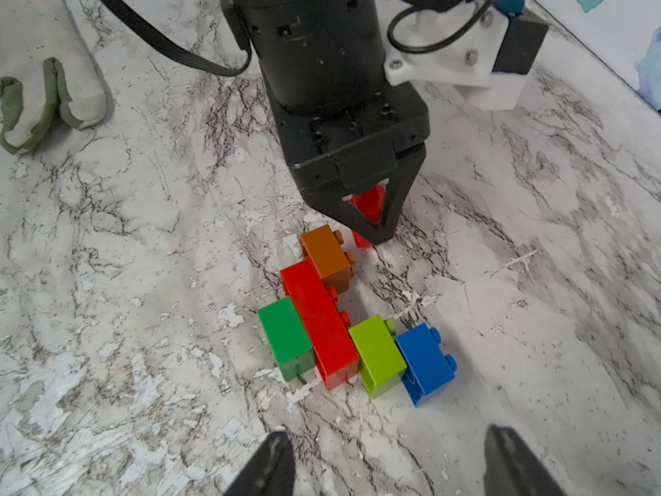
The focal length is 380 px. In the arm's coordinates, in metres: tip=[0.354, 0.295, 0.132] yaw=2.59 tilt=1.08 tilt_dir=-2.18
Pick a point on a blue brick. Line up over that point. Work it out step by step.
Blue brick: pixel (432, 368)
Where the gripper would land: (355, 489)
Gap right in the picture ≈ 0.036 m
Gap up in the picture ≈ 0.049 m
Picture right, in the arm's axes = (cos(yaw), sin(yaw)) = (cos(2.59), sin(2.59)) = (-0.852, 0.524)
Picture up, in the arm's axes = (-sin(yaw), cos(yaw)) = (-0.524, -0.852)
Move = gap right × picture right + gap up × picture up = 0.036 × (-0.852, 0.524) + 0.049 × (-0.524, -0.852) = (-0.056, -0.023) m
Target = tip + move = (0.354, 0.295) + (-0.056, -0.023) = (0.298, 0.272) m
Length of the move = √((-0.056)² + (-0.023)²) = 0.061 m
Lined up already (within 0.02 m)? 0.061 ≥ 0.02, so no
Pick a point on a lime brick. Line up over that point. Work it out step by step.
Lime brick: pixel (373, 334)
Where the gripper would land: (355, 489)
Gap right in the picture ≈ 0.005 m
Gap up in the picture ≈ 0.065 m
Picture right, in the arm's axes = (cos(yaw), sin(yaw)) = (cos(2.59), sin(2.59)) = (-0.852, 0.524)
Picture up, in the arm's axes = (-sin(yaw), cos(yaw)) = (-0.524, -0.852)
Move = gap right × picture right + gap up × picture up = 0.005 × (-0.852, 0.524) + 0.065 × (-0.524, -0.852) = (-0.038, -0.053) m
Target = tip + move = (0.354, 0.295) + (-0.038, -0.053) = (0.316, 0.242) m
Length of the move = √((-0.038)² + (-0.053)²) = 0.065 m
Lined up already (within 0.02 m)? 0.065 ≥ 0.02, so no
